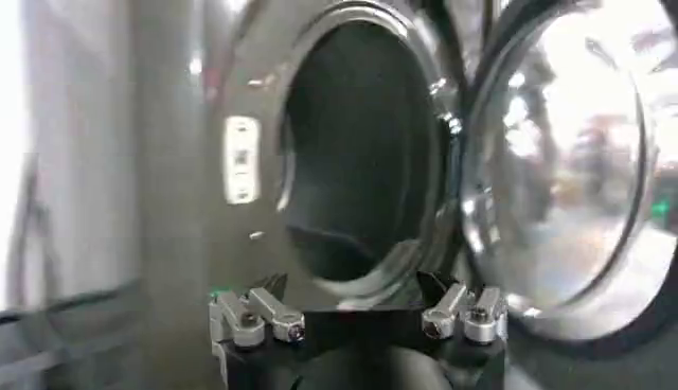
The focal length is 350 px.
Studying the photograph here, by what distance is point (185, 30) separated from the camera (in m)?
0.277

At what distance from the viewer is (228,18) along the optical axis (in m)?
0.295

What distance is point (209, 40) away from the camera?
0.948 feet

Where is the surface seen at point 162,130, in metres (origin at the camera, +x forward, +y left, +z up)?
(0.298, 0.152, 0.059)

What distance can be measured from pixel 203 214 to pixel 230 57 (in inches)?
5.63

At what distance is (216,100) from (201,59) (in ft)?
0.113

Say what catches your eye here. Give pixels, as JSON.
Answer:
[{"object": "door", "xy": [561, 170]}]

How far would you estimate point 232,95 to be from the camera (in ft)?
1.042

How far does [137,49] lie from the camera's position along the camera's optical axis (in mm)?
281

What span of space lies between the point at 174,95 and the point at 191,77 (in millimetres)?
21

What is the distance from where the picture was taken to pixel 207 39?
0.943ft

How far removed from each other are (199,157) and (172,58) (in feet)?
0.272

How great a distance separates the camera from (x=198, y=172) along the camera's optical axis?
31.4cm

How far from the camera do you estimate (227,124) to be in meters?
0.320

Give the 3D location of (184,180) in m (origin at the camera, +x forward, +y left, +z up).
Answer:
(0.312, 0.139, 0.017)
